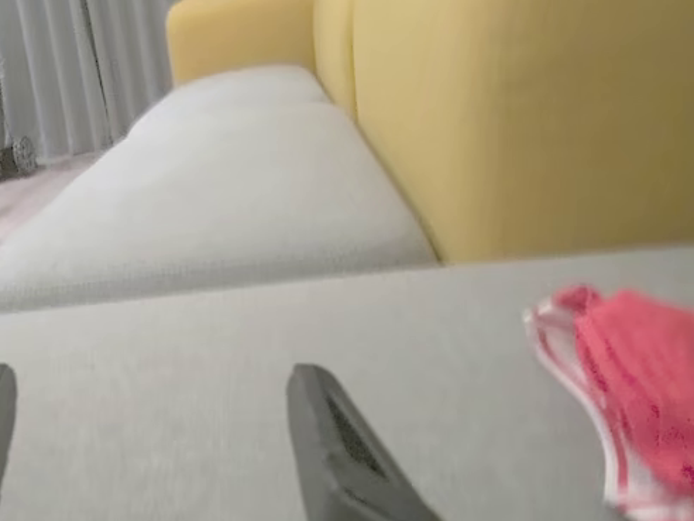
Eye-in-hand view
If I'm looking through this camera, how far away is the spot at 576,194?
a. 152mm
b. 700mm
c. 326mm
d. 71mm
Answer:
b
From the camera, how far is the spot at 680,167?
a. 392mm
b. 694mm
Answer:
b
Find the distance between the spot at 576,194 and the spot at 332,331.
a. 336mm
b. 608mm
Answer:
a
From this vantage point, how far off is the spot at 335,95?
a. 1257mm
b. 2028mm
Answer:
b
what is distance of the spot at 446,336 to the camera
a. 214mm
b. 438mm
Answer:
b
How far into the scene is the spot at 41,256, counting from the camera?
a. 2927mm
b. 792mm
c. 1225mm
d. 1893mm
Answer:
b
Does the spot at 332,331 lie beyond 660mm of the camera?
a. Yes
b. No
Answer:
b
